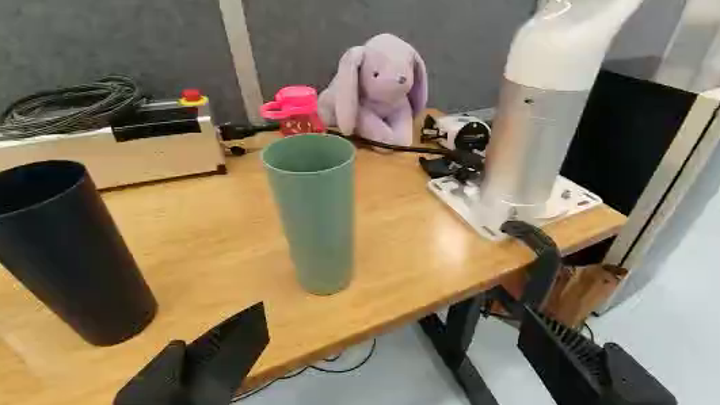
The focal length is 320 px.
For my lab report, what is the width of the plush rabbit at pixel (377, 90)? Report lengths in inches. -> 7.7 in
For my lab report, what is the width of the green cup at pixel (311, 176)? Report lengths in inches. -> 2.7 in
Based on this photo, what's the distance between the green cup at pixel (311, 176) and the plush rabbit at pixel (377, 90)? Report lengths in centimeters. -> 40.5 cm
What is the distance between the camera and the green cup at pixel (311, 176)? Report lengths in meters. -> 0.270 m
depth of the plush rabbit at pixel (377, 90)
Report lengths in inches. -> 23.8 in
